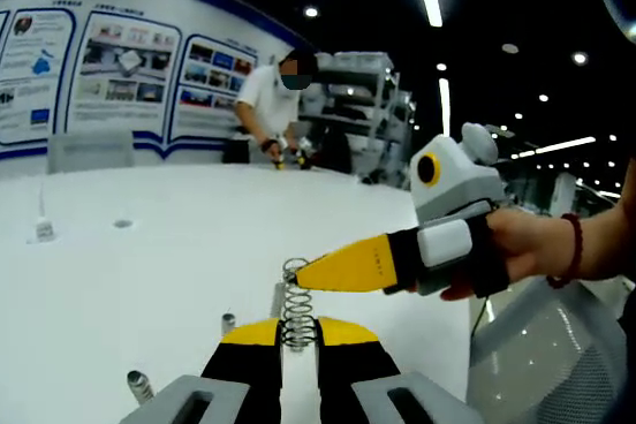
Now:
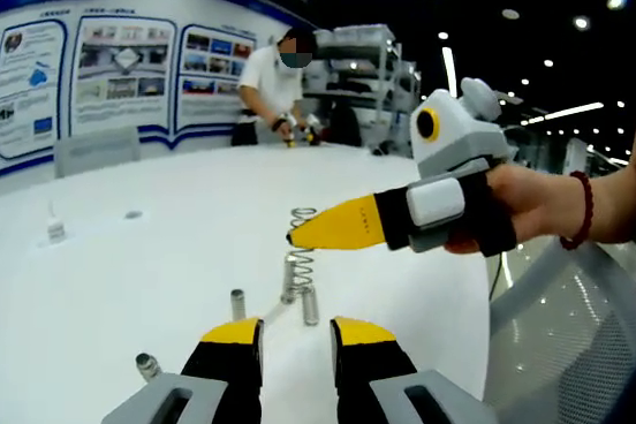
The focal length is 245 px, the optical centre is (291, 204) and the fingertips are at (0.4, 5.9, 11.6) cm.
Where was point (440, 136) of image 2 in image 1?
[440, 181]
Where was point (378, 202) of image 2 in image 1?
[391, 242]
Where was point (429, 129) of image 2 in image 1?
[429, 174]
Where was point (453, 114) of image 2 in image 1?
[453, 159]
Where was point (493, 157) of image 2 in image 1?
[492, 200]
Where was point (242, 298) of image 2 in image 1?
[233, 323]
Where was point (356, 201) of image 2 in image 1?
[369, 240]
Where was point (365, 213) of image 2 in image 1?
[378, 254]
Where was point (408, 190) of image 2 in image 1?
[419, 231]
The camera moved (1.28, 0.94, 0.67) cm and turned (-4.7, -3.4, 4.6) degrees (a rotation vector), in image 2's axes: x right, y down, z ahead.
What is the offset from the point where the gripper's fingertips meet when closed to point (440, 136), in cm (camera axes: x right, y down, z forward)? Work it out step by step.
Match in image 1: (440, 181)
Lens distortion: too large to triangulate
Depth by eye ≈ 15.4 cm
Right of the camera ≈ 11.2 cm
Down from the camera ≈ -5.1 cm
Offset = (right, down, depth) − fingertips = (11.2, -5.1, 15.4) − (0.4, 5.9, 11.6) = (10.8, -11.0, 3.8) cm
Would closing now pinch that exact spot? no
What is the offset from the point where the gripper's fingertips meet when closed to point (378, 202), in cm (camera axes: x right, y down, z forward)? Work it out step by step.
Match in image 1: (391, 242)
Lens distortion: too large to triangulate
Depth by eye ≈ 12.1 cm
Right of the camera ≈ 4.5 cm
Down from the camera ≈ -0.1 cm
Offset = (right, down, depth) − fingertips = (4.5, -0.1, 12.1) − (0.4, 5.9, 11.6) = (4.1, -6.0, 0.5) cm
Would closing now pinch that exact spot? no
